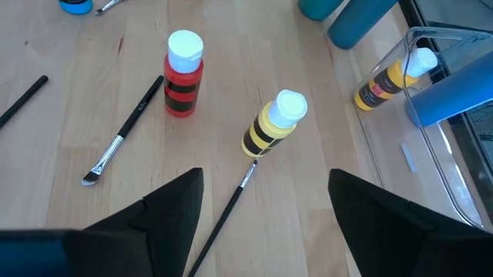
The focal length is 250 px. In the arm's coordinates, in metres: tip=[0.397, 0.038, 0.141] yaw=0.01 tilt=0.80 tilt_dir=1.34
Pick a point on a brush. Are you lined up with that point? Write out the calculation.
Brush: pixel (227, 211)
Where the gripper would land if lowered vertically: (217, 216)
Offset right in the picture ≈ 0.010 m
Offset up in the picture ≈ 0.004 m
Picture right, in the arm's axes = (cos(yaw), sin(yaw)) = (cos(0.01), sin(0.01)) = (1.000, 0.010)
Picture up, in the arm's axes = (-sin(yaw), cos(yaw)) = (-0.010, 1.000)
Move = offset right * picture right + offset up * picture up = 0.010 * (1.000, 0.010) + 0.004 * (-0.010, 1.000) = (0.010, 0.004) m
Target = tip + move = (0.397, 0.038) + (0.010, 0.004) = (0.407, 0.042) m
Length of the move = sqrt(0.010^2 + 0.004^2) = 0.011 m
Lined up (within 0.02 m)? 0.011 < 0.02, so yes
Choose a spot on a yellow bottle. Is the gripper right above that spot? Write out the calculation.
Yellow bottle: pixel (275, 122)
Where the gripper would land if lowered vertically: (217, 216)
Offset right in the picture ≈ 0.034 m
Offset up in the picture ≈ 0.068 m
Picture right, in the arm's axes = (cos(yaw), sin(yaw)) = (cos(0.01), sin(0.01)) = (1.000, 0.010)
Picture up, in the arm's axes = (-sin(yaw), cos(yaw)) = (-0.010, 1.000)
Move = offset right * picture right + offset up * picture up = 0.034 * (1.000, 0.010) + 0.068 * (-0.010, 1.000) = (0.033, 0.068) m
Target = tip + move = (0.397, 0.038) + (0.033, 0.068) = (0.430, 0.106) m
Length of the move = sqrt(0.033^2 + 0.068^2) = 0.076 m
Lined up (within 0.02 m)? 0.076 >= 0.02, so no
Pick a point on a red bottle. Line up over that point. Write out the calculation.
Red bottle: pixel (183, 73)
Where the gripper would land if lowered vertically: (217, 216)
Offset right in the picture ≈ -0.045 m
Offset up in the picture ≈ 0.102 m
Picture right, in the arm's axes = (cos(yaw), sin(yaw)) = (cos(0.01), sin(0.01)) = (1.000, 0.010)
Picture up, in the arm's axes = (-sin(yaw), cos(yaw)) = (-0.010, 1.000)
Move = offset right * picture right + offset up * picture up = -0.045 * (1.000, 0.010) + 0.102 * (-0.010, 1.000) = (-0.046, 0.102) m
Target = tip + move = (0.397, 0.038) + (-0.046, 0.102) = (0.351, 0.140) m
Length of the move = sqrt((-0.046)^2 + 0.102^2) = 0.112 m
Already lined up (within 0.02 m)? 0.112 >= 0.02, so no
